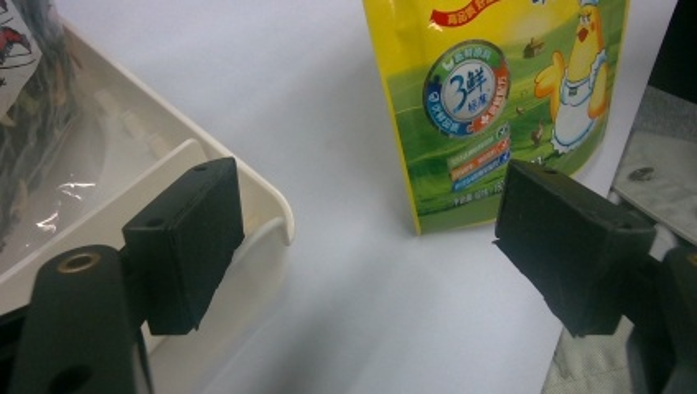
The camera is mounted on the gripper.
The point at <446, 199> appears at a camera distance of 7.5 inches.
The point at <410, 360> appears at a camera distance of 6.7 inches.
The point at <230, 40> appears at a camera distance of 10.7 inches.
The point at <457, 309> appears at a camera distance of 7.3 inches.
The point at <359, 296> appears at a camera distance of 7.2 inches.
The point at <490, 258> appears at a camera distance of 7.9 inches.
